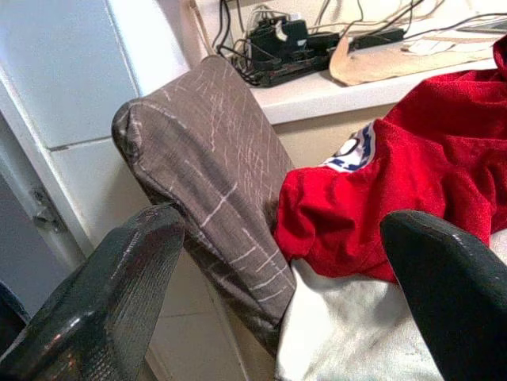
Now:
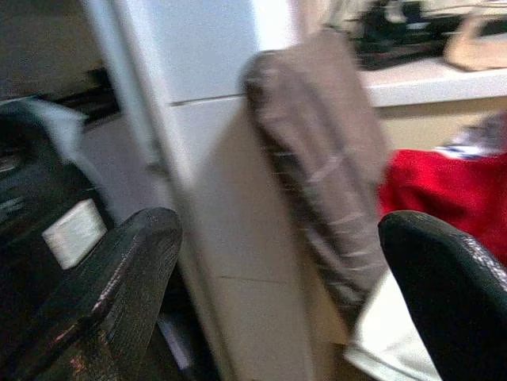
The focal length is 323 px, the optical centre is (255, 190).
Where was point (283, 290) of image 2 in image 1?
[208, 320]
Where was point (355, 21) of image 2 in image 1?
[243, 41]
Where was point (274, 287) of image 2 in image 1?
[199, 320]
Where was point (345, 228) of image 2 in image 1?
[246, 264]
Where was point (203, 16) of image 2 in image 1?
[70, 57]
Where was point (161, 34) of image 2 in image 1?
[23, 78]
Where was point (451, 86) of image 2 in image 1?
[335, 100]
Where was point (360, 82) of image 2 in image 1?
[257, 102]
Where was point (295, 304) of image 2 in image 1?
[224, 331]
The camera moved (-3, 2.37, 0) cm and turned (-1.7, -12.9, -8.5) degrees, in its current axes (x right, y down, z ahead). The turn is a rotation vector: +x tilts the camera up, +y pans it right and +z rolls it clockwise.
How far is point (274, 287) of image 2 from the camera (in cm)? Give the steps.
Same point in image 1: (199, 320)
Lens distortion: small
Without the rotation = (199, 320) rotated by (1.7, 12.9, 8.5) degrees = (255, 303)
Disparity in x = 255 − 274 = -19 px
Pixels from centre = 255 − 255 = 0 px
Depth = (focal length × move right − pixels from centre × move ahead) ÷ disparity = (323 × (-3) − 0 × 0) ÷ (-19) = (-969 − 0) ÷ (-19) = -969 ÷ (-19) = 51.0 cm
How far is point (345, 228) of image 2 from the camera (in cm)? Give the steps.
Same point in image 1: (246, 264)
Lens distortion: small
Without the rotation = (246, 264) rotated by (1.7, 12.9, 8.5) degrees = (309, 258)
Disparity in x = 309 − 345 = -36 px
Pixels from centre = 309 − 255 = 54 px
Depth = (focal length × move right − pixels from centre × move ahead) ÷ disparity = (323 × (-3) − 54 × 0) ÷ (-36) = (-969 − 0) ÷ (-36) = -969 ÷ (-36) = 26.9 cm
